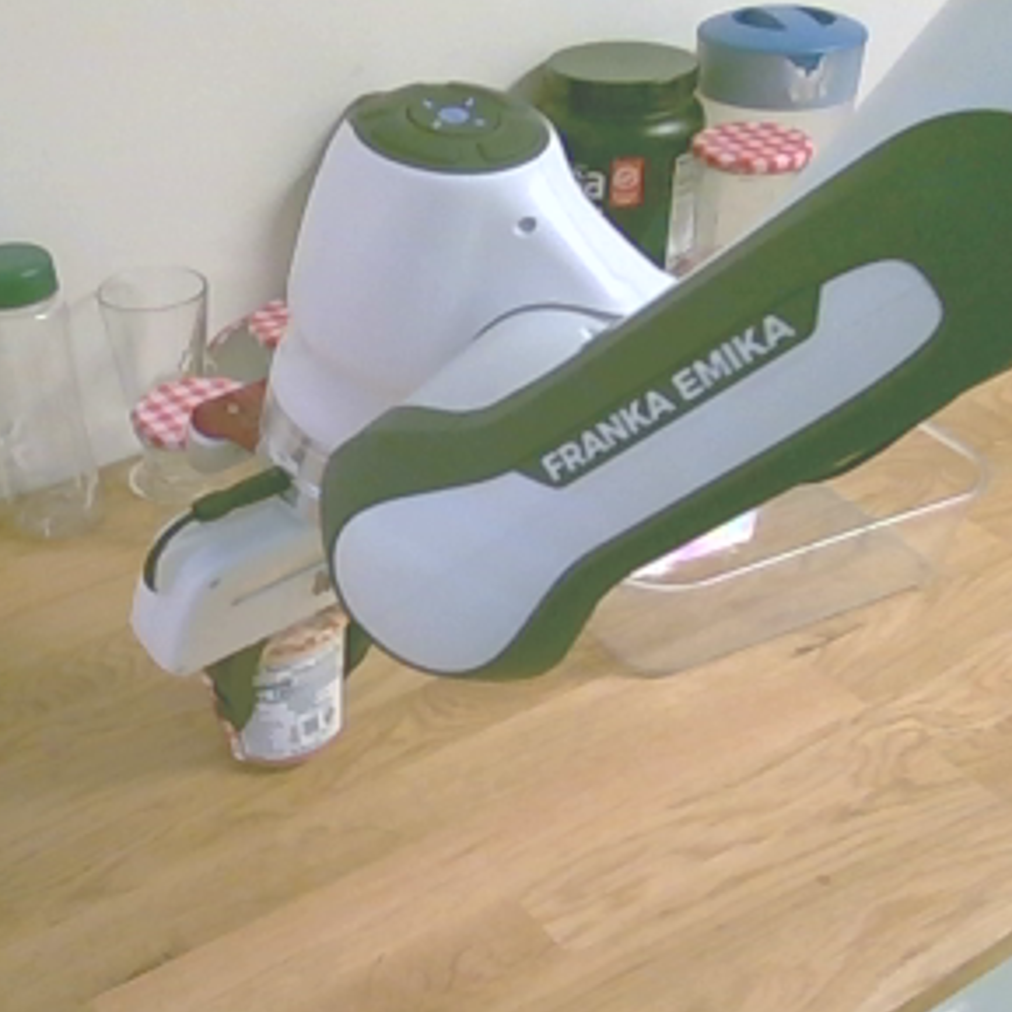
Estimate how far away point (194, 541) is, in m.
0.568
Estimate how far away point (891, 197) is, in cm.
31.7
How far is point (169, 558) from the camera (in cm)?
56.8
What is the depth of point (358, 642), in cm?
73.7
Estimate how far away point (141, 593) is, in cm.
60.4
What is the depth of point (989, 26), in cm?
31.7
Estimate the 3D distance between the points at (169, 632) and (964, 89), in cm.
37.4
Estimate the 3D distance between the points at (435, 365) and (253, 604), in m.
0.151
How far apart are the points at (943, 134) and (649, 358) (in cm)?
8.5
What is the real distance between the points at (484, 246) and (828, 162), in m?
0.147
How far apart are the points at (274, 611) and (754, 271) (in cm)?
32.3
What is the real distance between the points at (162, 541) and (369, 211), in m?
0.160
